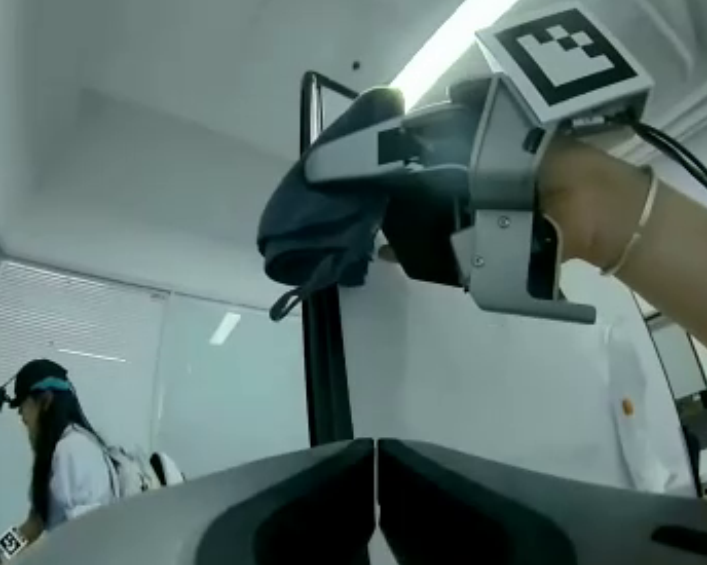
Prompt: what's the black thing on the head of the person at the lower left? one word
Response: cap

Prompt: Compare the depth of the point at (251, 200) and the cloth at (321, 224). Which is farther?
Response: I think the point at (251, 200).

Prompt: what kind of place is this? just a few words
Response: indoor room with white walls

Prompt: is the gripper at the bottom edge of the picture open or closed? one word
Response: closed

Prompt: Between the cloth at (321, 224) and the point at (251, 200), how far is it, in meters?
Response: Around 2.55m, point to point.

